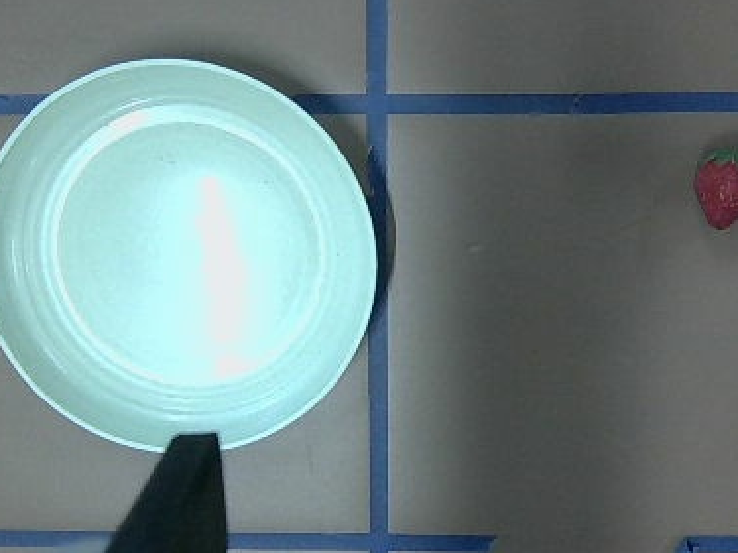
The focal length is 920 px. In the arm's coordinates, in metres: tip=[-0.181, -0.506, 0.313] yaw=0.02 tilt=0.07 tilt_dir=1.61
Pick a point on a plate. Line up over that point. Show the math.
Plate: at (176, 241)
Spot straight below the gripper: (469, 226)
Gap right in the image ≈ -0.149 m
Gap up in the image ≈ -0.004 m
Image right, in the arm's axes = (cos(yaw), sin(yaw)) = (cos(0.02), sin(0.02)) = (1.000, 0.020)
Image up, in the arm's axes = (-sin(yaw), cos(yaw)) = (-0.020, 1.000)
Move = gap right · image right + gap up · image up = -0.149 · (1.000, 0.020) + (-0.004) · (-0.020, 1.000) = (-0.149, -0.007) m
Target = tip + move = (-0.181, -0.506) + (-0.149, -0.007) = (-0.330, -0.513) m
Length of the move = √((-0.149)² + (-0.007)²) = 0.149 m
Lined up to begin with (within 0.02 m)? 0.149 ≥ 0.02, so no
